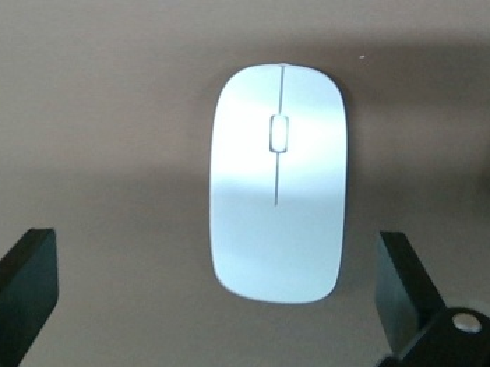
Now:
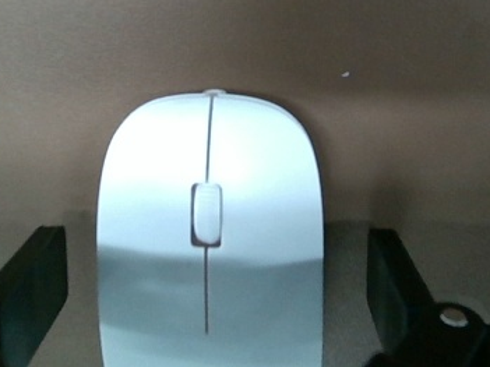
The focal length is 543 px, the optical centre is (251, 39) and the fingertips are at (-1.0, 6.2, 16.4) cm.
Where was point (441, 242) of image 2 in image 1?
[418, 186]
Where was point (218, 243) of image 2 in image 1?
[285, 151]
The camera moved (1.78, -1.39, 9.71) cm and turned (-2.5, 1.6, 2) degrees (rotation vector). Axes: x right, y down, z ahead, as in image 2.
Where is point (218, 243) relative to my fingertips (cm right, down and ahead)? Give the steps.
Same point in image 1: (285, 151)
Lens distortion: small
With the camera's turn undone = (285, 151) rotated by (2.5, -1.6, -2) degrees = (273, 125)
Shift in y = 125 - 243 = -118 px
Pixels from centre = 125 - 39 = 86 px
Depth = (focal length × move down - pixels from centre × move ahead) / shift = (543 × (-1.39) - 86 × 9.71) / (-118) = (-754.77 - 835.06) / (-118) = -1589.83 / (-118) = 13.5 cm
Right of the camera = (x - centre x) × depth / focal length = (218 - 251) × 13.5 / 543 = -0.8 cm
Down from the camera = (y - centre y) × depth / focal length = (243 - 39) × 13.5 / 543 = 5.1 cm
Offset = (right, down, depth) - fingertips = (-0.8, 5.1, 13.5) - (-1.0, 6.2, 16.4) = (0.2, -1.1, -2.9) cm
Between the fingers? maybe
